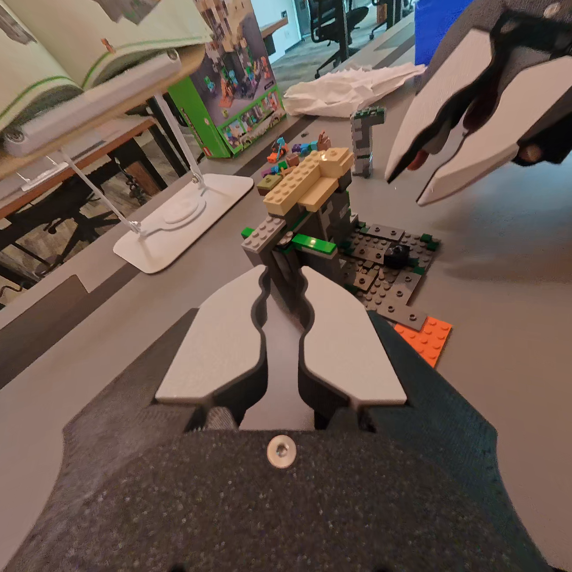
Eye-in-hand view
Prompt: From the spot at (354, 99), how far is the green set box at (235, 93)? Answer in a sentence.
Response: It's about 22.2 centimeters.

Prompt: what is the distance from camera to the spot at (404, 67) minus the distance to the spot at (229, 217)
Tell me briefly.
Response: Something like 8.9 centimeters.

Prompt: How far from the camera would you say the green set box at (235, 93) is? Tell me briefly.
Response: Maybe 45.6 centimeters.

Prompt: Compute the depth of the spot at (11, 318) in camera coordinates. Tell me briefly.
Response: Close to 36.9 centimeters.

Prompt: The spot at (99, 144) — depth? Tell me briefly.
Response: 125.3 centimeters.

Prompt: Give me the range from the camera to the spot at (546, 231). Tell me briefly.
Response: Depth: 19.5 centimeters.

Prompt: Tell me the distance between the camera and the spot at (350, 328). Tell me briefly.
Response: Roughly 8.6 centimeters.

Prompt: What depth would a depth sensor at the camera report for the spot at (354, 99)? Answer in a sentence.
Response: I'd say 41.4 centimeters.

